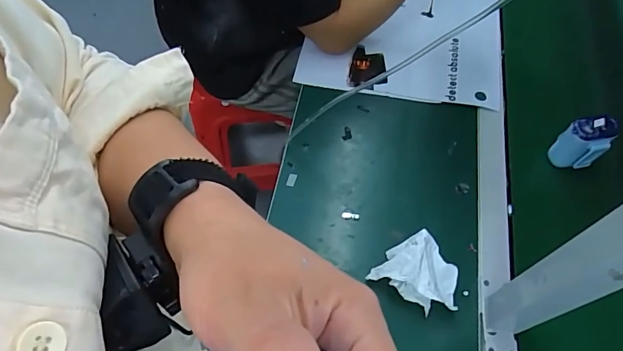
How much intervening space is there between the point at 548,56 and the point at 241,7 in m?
0.578

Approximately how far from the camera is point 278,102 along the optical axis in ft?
3.158

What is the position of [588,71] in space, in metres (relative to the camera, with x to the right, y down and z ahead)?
(0.500, -0.187, 0.782)

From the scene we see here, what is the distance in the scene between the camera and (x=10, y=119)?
15.1cm

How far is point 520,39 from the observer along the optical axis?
0.793 metres

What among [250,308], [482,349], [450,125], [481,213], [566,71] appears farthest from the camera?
[566,71]

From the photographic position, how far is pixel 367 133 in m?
0.701

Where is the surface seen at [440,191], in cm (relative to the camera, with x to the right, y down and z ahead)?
(19.2, 2.4, 64.6)

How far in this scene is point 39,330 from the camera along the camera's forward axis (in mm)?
144

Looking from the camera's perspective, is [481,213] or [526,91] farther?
[526,91]

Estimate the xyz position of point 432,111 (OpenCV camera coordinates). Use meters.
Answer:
(0.203, -0.107, 0.725)

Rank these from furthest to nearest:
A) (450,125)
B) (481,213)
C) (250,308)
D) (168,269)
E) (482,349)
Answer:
1. (450,125)
2. (481,213)
3. (482,349)
4. (168,269)
5. (250,308)

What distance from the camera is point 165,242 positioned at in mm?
198

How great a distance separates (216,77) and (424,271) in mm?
618

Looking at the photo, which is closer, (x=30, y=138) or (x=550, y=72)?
(x=30, y=138)

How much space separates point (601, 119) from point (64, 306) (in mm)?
675

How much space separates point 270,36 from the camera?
87.4 centimetres

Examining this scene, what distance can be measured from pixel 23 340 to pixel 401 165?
582 mm

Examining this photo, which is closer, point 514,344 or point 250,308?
point 250,308

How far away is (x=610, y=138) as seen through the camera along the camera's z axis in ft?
1.992

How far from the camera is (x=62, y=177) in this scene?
0.175 meters

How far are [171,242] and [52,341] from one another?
0.201 ft
